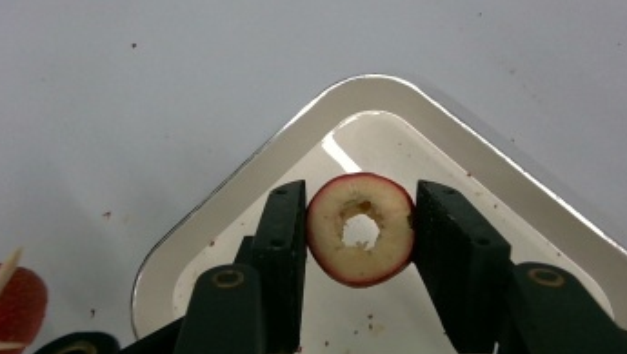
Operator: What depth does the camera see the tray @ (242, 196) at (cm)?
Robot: About 17.5 centimeters.
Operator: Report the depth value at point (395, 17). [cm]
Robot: Around 19.6 centimeters.
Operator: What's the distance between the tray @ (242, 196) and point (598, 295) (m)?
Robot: Close to 0.142 meters.
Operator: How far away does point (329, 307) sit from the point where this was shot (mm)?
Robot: Looks like 155 millimeters.
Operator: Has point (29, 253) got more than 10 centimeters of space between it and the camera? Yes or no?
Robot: Yes
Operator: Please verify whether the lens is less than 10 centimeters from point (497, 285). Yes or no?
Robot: Yes
